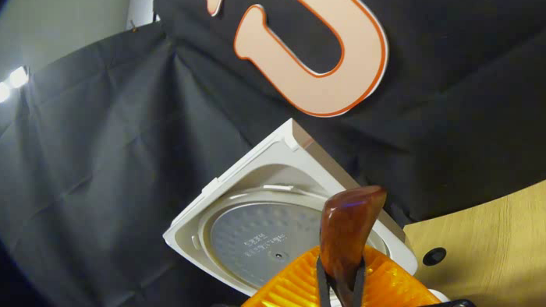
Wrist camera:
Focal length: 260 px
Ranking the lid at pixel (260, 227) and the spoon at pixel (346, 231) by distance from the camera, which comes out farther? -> Depth comparison of the lid at pixel (260, 227) and the spoon at pixel (346, 231): the farther is the lid.
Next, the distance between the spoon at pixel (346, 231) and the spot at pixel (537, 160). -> The distance separating the spoon at pixel (346, 231) and the spot at pixel (537, 160) is roughly 46.4 centimetres.
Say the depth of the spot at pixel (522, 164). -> Measured from the camera, the spot at pixel (522, 164) is 28.8 centimetres away.
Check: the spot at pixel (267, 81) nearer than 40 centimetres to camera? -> Nope
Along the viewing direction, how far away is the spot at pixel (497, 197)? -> The z-distance from the camera to the spot at pixel (497, 197) is 37.8 centimetres.
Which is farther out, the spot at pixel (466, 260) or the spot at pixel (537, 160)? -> For the spot at pixel (466, 260) versus the spot at pixel (537, 160), the deeper object is the spot at pixel (466, 260).
